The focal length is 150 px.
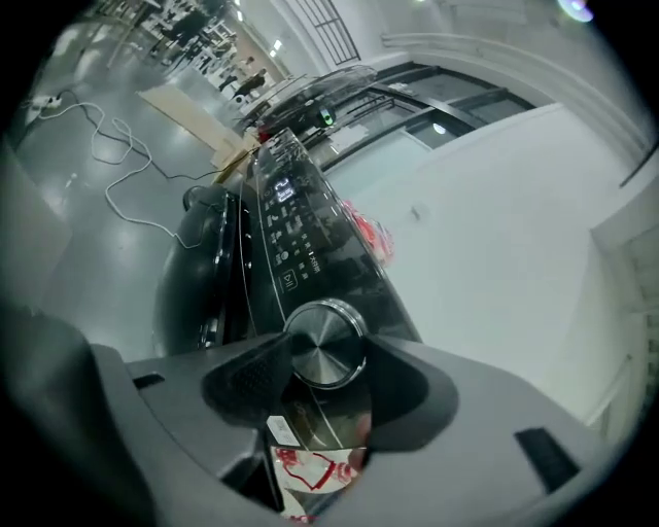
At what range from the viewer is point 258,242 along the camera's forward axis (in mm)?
182

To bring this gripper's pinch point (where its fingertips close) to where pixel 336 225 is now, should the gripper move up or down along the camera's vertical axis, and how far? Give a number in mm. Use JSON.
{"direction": "up", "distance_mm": 84}

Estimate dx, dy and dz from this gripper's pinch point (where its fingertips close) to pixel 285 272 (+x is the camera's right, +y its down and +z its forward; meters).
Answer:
(-0.037, -0.039, 0.043)

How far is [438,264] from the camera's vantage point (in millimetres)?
720

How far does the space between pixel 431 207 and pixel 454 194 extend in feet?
0.597

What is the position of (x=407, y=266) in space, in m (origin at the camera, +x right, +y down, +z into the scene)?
(0.419, 0.041, 0.793)

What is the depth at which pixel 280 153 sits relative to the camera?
0.244 meters

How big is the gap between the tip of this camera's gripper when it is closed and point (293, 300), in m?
0.041

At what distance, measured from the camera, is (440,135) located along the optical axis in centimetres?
131.7

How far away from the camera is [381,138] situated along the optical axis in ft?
5.109

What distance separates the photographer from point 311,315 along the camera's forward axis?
104mm

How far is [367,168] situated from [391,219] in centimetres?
97.4

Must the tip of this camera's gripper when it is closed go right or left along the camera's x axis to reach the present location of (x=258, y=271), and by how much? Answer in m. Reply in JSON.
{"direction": "left", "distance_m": 0.075}

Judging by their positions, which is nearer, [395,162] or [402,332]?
[402,332]

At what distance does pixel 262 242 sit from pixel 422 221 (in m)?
0.912

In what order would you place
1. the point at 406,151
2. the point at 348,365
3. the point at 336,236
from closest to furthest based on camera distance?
the point at 348,365, the point at 336,236, the point at 406,151

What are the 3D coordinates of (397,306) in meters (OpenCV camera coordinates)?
(0.050, 0.035, 0.106)

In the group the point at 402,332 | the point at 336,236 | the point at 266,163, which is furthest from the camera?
the point at 266,163

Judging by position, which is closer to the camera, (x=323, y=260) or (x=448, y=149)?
(x=323, y=260)

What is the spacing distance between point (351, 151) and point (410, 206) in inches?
49.25

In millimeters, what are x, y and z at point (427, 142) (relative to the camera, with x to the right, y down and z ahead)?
(1117, -1328, 1357)

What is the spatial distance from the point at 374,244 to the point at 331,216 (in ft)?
0.720

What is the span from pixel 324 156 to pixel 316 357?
7.476ft

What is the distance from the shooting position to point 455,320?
60.3cm

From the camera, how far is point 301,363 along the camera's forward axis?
0.098 meters

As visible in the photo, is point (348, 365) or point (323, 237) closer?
point (348, 365)

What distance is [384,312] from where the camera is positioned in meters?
0.115
